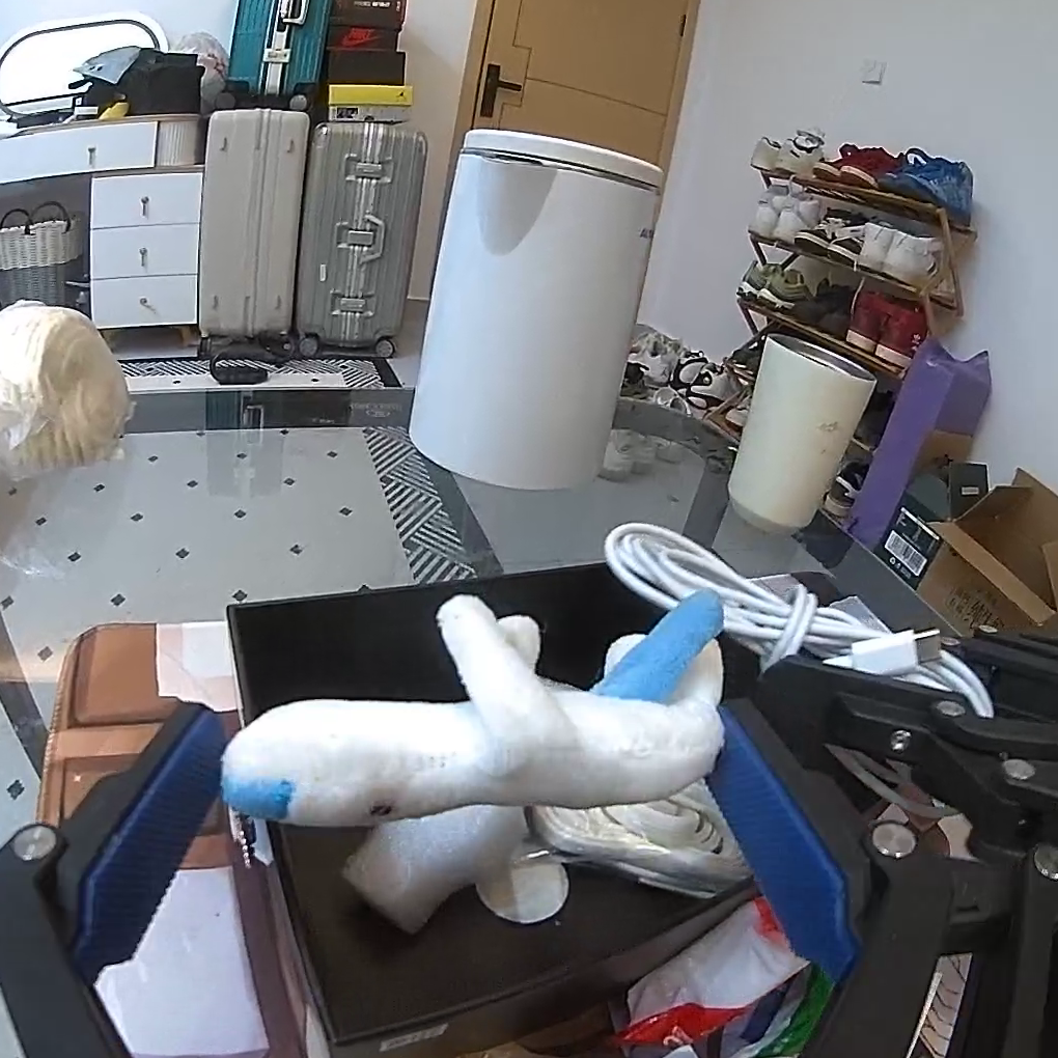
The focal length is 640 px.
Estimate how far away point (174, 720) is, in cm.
10.0
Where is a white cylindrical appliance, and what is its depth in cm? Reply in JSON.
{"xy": [549, 230], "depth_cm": 33.5}
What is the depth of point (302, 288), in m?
1.781
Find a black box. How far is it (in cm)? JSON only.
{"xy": [398, 1003], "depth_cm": 13.9}
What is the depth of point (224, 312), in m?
1.762
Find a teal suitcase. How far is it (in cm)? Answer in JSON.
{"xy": [283, 10], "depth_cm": 129.3}
